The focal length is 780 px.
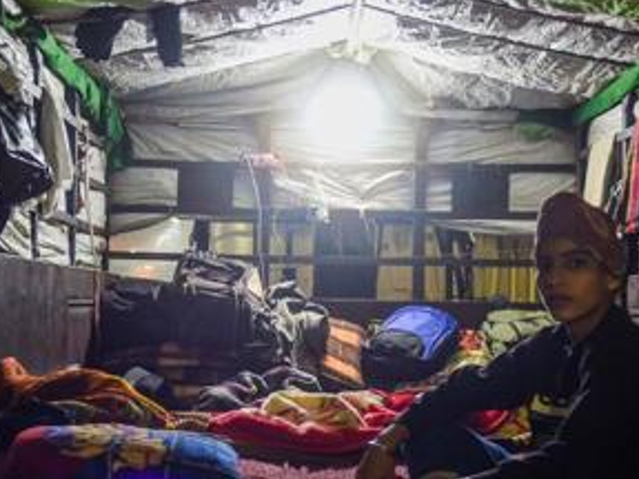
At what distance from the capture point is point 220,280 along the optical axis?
19.8ft

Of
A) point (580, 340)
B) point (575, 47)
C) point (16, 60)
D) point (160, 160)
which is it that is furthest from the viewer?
point (160, 160)

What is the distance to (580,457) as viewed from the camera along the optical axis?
2134 millimetres

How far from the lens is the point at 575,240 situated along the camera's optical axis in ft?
7.95

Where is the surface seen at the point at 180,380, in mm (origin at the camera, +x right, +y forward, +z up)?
(-986, 5426, -995)

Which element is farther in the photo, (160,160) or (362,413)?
(160,160)

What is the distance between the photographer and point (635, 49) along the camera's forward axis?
219 inches

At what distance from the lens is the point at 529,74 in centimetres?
647

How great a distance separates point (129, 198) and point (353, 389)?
291 centimetres

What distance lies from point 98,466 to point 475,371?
1.35 meters

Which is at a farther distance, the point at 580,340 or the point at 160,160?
the point at 160,160

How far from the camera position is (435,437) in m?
2.75

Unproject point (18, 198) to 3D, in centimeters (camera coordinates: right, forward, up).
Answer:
(-128, 319, 17)

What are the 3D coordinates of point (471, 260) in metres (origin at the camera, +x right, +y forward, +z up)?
(1.39, 7.41, -0.20)

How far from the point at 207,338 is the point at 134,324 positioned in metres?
0.65

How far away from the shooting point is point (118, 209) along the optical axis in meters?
7.30

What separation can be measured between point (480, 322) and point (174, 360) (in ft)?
10.1

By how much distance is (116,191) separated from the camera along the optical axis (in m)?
7.33

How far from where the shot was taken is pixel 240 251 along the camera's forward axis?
7.71 metres

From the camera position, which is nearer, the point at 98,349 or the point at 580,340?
the point at 580,340

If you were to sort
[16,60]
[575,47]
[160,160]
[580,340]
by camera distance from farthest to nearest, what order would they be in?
1. [160,160]
2. [575,47]
3. [16,60]
4. [580,340]

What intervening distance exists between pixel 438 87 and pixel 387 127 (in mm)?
635

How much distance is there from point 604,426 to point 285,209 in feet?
18.1
